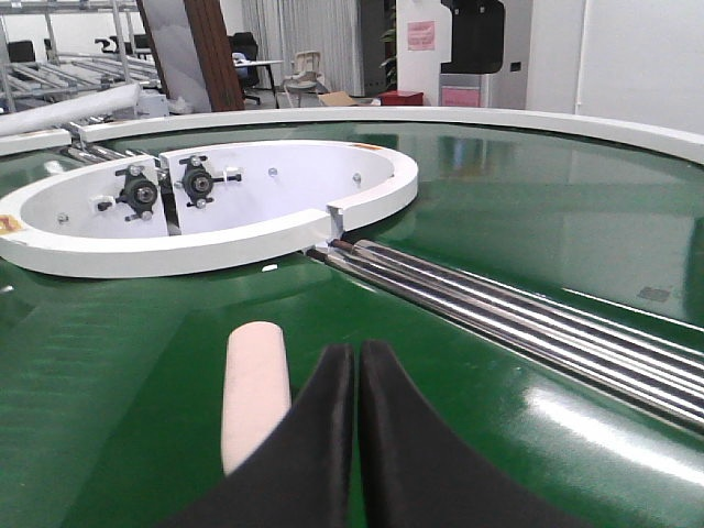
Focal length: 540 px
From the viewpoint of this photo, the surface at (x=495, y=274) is 59 cm away.
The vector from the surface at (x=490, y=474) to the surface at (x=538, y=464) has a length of 29 cm.
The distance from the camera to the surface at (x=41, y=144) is 139 cm.
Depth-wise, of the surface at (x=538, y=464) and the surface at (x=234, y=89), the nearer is the surface at (x=538, y=464).
